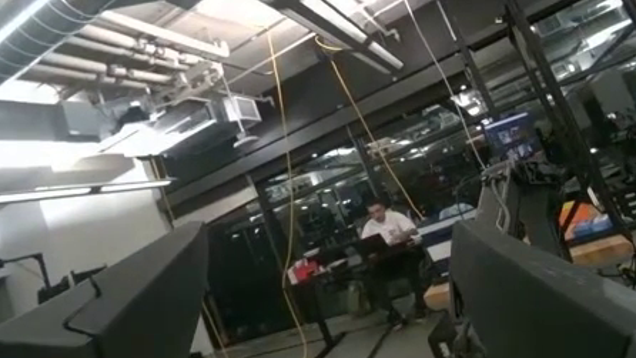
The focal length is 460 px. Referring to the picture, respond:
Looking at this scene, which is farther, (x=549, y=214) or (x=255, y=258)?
(x=255, y=258)

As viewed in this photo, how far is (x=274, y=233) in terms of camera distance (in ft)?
16.487

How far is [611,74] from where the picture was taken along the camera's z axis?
3789 millimetres

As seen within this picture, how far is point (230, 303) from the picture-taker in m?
5.107

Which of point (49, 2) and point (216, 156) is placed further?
point (216, 156)

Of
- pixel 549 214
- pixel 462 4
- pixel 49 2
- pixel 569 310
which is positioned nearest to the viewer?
pixel 569 310

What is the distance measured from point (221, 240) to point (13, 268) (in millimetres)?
2030

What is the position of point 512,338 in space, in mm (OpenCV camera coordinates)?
(35, 29, 86)

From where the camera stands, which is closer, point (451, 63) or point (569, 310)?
point (569, 310)

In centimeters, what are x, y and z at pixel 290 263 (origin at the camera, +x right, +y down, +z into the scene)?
(-30.3, 89.0, 493.6)

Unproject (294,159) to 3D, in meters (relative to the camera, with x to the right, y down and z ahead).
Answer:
(-0.263, -0.219, 5.020)

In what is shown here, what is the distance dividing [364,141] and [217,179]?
176.3cm

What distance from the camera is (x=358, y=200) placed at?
476.2 centimetres

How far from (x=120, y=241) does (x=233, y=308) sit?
1429 mm

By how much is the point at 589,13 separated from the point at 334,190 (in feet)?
8.998

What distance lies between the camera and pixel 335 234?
482.6 cm

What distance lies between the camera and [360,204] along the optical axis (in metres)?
4.754

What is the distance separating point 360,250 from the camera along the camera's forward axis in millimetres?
4619

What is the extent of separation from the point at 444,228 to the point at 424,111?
6.974 feet

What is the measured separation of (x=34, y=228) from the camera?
14.222 feet

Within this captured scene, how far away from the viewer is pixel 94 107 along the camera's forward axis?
402.7cm

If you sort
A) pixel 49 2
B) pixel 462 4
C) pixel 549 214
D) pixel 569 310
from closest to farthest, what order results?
pixel 569 310, pixel 549 214, pixel 49 2, pixel 462 4

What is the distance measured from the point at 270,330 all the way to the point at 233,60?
2829 millimetres
